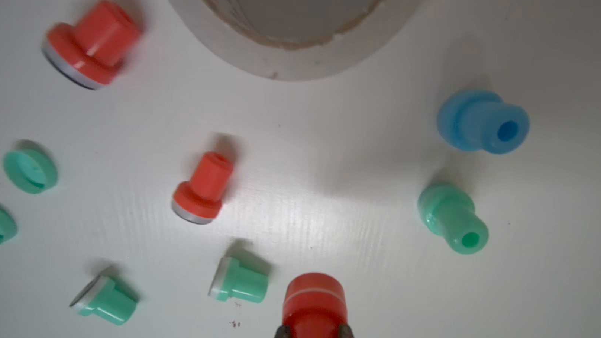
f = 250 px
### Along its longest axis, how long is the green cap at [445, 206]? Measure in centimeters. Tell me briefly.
Around 4.1 centimetres long.

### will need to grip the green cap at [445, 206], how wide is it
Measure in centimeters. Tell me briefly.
2.5 centimetres

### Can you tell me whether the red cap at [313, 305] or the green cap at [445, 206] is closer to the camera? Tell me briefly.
The red cap sits closer.

